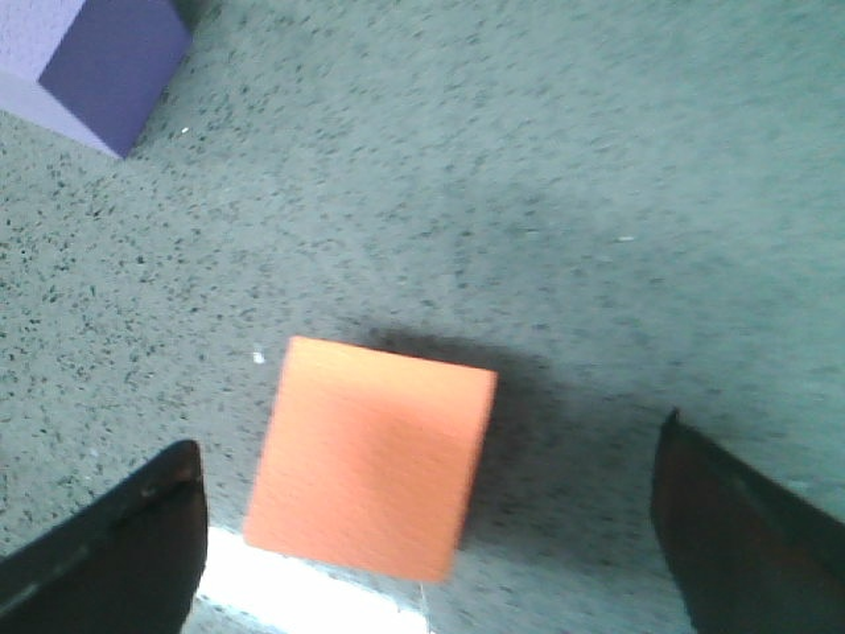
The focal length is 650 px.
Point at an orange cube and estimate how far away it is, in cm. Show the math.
Position in the image: (374, 441)
Edges: (344, 564), (395, 355)
Span in the image = √((395 - 344)² + (564 - 355)²) = 215 px
Actual span ≈ 5.7 cm
Depth = focal length × actual span / span in the image = 650 × 5.7 / 215 = 17.2 cm
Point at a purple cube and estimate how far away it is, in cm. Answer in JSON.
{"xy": [86, 65], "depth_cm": 22.1}
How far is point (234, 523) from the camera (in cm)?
23.6
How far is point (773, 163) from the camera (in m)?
0.255
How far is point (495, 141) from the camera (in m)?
0.263
